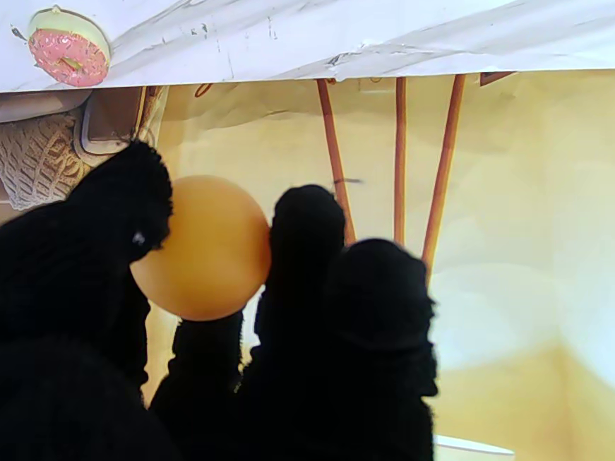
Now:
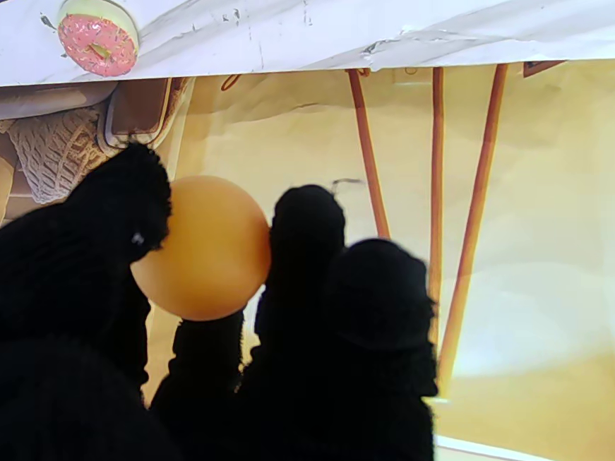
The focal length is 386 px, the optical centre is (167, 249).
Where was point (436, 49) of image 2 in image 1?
[396, 61]
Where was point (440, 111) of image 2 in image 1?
[402, 118]
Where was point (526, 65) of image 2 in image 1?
[482, 74]
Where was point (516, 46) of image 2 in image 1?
[470, 59]
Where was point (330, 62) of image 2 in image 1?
[297, 73]
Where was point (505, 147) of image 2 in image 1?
[463, 153]
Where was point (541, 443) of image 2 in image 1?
[496, 433]
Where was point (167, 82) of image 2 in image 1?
[142, 89]
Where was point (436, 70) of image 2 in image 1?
[398, 80]
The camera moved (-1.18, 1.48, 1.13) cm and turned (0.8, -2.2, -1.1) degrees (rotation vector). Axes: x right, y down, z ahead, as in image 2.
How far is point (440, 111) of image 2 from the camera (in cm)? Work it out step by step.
Match in image 1: (402, 118)
Lens distortion: small
Without the rotation = (402, 118) rotated by (-0.8, 2.2, 1.1) degrees = (424, 126)
Shift in x = 424 - 440 = -16 px
Pixels from centre = 424 - 167 = 257 px
Depth = (focal length · move right - pixels from centre · move ahead) / shift = (386 · (-1.18) - 257 · 1.13) / (-16) = (-455.48 - 290.41) / (-16) = -745.89 / (-16) = 46.6 cm
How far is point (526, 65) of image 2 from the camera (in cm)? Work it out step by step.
Match in image 1: (482, 74)
Lens distortion: too large to triangulate
Depth by eye ≈ 44.1 cm
